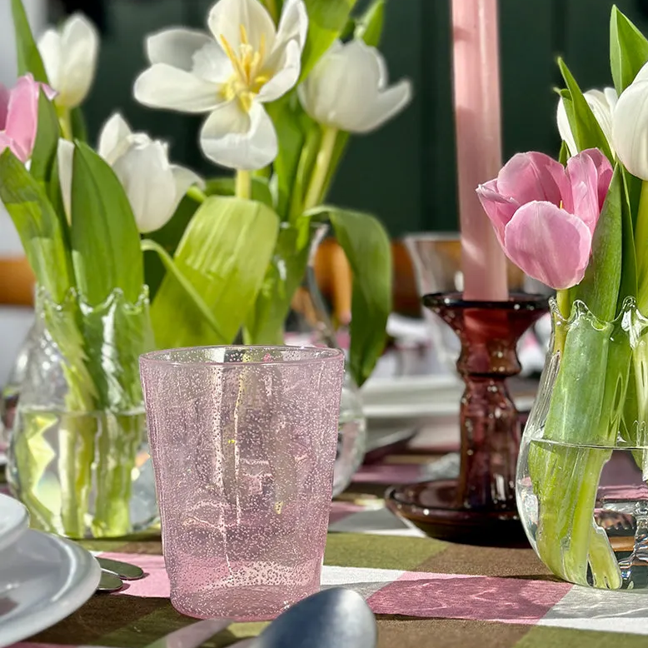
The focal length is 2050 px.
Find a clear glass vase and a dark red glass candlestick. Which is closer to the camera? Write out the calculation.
Clear glass vase: pixel (619, 453), depth ≈ 76.6 cm
Dark red glass candlestick: pixel (478, 426), depth ≈ 88.8 cm
Depths: 76.6 < 88.8
Closer: clear glass vase
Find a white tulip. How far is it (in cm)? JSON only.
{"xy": [228, 76], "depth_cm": 91.3}
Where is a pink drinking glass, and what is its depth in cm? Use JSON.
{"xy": [244, 473], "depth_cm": 73.5}
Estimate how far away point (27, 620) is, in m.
0.68
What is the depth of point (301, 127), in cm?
97.0
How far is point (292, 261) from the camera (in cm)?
95.6
